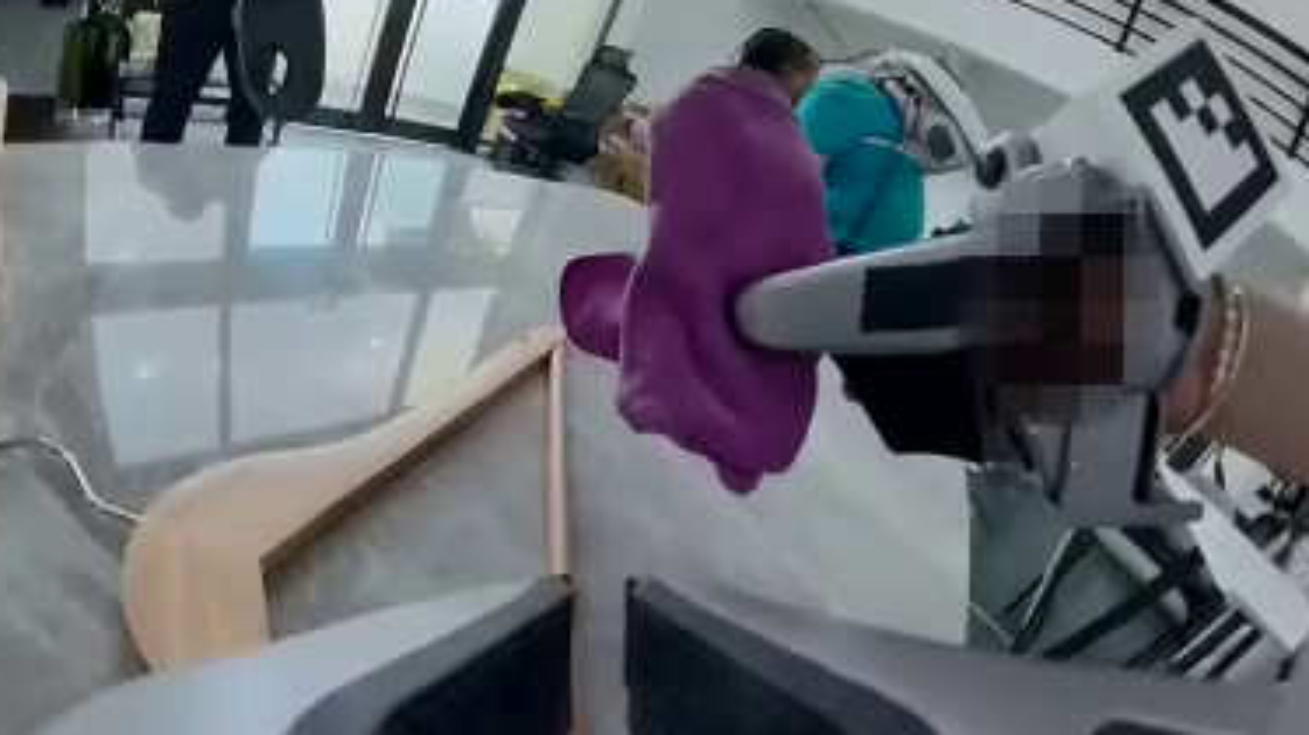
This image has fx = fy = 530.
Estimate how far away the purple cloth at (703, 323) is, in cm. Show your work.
Real size ≈ 11.6 cm
Endpoints: (642, 428), (808, 148)
Apparent size = √((808 - 642)² + (428 - 148)²) = 326 px
Depth = focal length · real size / apparent size = 530 · 11.6 / 326 = 18.9 cm
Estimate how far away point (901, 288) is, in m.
0.15
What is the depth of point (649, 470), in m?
0.29
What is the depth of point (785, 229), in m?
0.17
